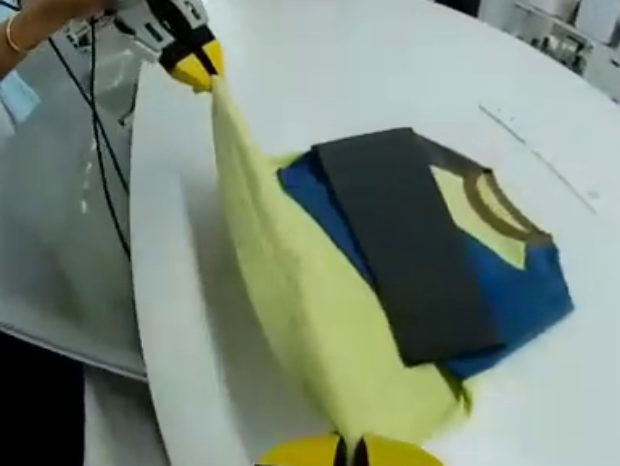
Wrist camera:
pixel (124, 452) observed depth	24.8 centimetres
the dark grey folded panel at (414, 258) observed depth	30.3 centimetres
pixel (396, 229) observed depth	32.6 centimetres
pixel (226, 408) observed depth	23.3 centimetres
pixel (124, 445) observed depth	25.2 centimetres
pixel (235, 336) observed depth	27.3 centimetres
